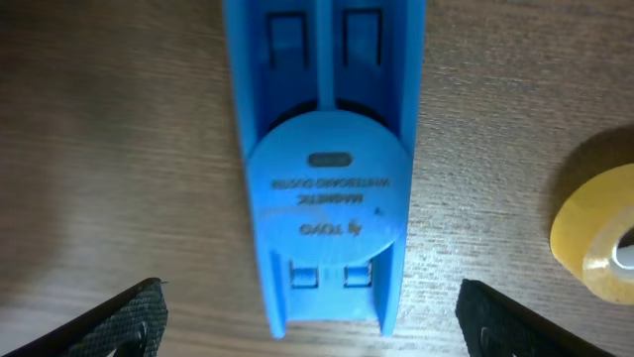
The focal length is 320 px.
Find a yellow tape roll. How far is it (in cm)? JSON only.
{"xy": [599, 233], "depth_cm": 11.5}
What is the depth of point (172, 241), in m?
0.14
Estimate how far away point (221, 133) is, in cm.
12.3
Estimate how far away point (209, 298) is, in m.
0.16
